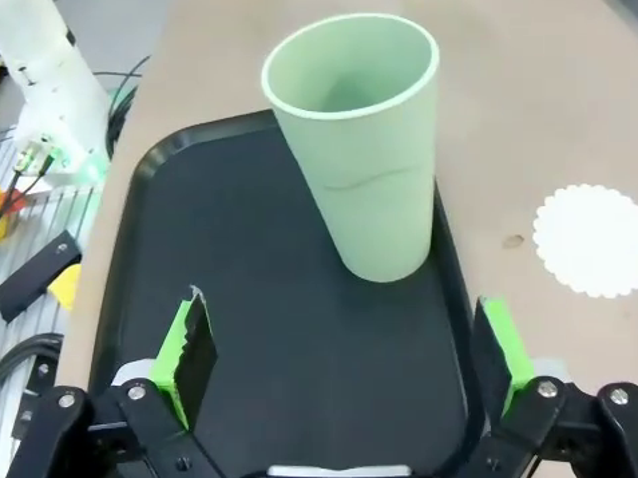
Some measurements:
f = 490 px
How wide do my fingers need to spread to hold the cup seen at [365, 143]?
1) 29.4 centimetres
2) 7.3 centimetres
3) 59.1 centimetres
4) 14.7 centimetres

2

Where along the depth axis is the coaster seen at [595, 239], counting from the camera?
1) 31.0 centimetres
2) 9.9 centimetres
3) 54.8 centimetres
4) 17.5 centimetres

1

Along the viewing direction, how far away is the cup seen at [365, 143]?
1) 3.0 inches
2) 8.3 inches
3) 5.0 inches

2

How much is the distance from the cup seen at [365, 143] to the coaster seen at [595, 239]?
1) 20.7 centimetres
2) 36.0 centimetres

1

